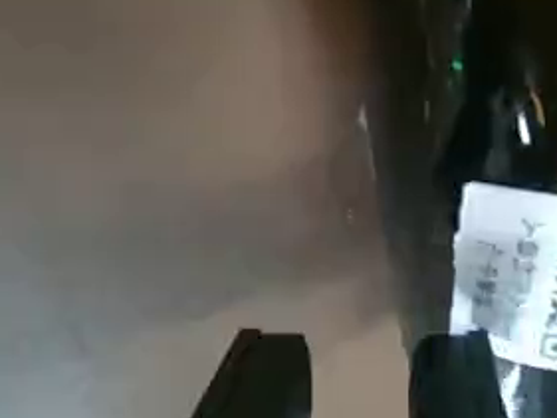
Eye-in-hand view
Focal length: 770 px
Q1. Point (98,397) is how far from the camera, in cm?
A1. Point (98,397) sits about 21.9 cm away.

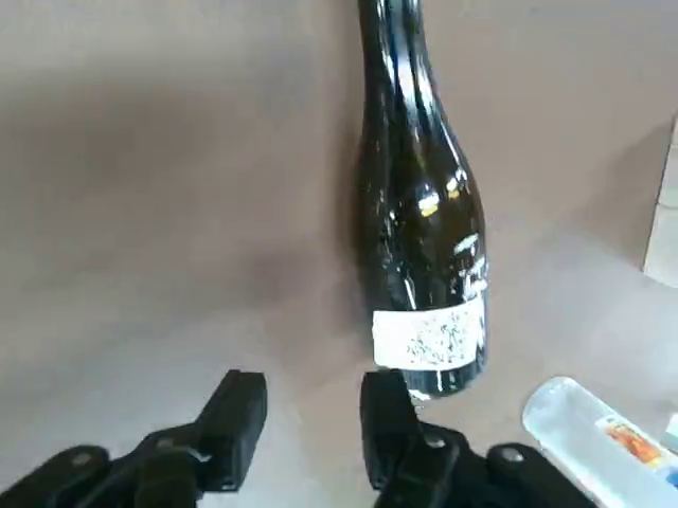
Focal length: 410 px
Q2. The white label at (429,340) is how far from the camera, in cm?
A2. The white label at (429,340) sits about 25.5 cm away.

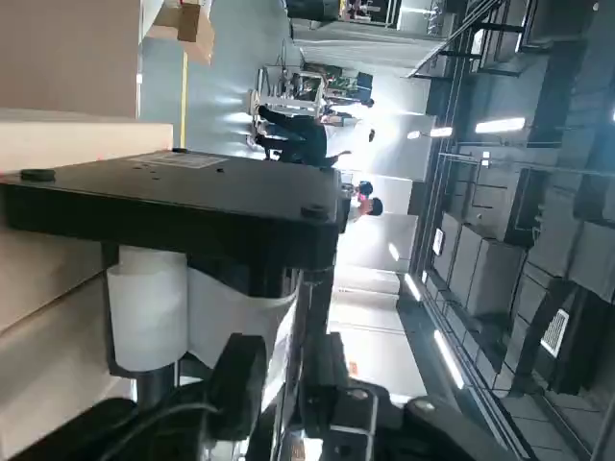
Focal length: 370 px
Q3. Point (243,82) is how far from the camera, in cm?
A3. Point (243,82) sits about 346.7 cm away.

